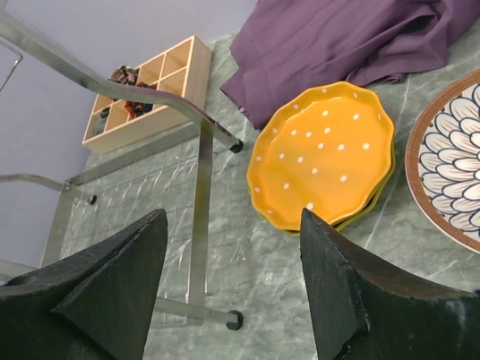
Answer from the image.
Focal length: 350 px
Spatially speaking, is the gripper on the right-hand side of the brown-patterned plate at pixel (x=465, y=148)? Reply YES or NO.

NO

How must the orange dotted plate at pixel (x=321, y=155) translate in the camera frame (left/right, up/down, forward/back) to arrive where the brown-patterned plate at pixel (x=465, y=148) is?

12.4 centimetres to the right / 0.2 centimetres up / 8.5 centimetres back

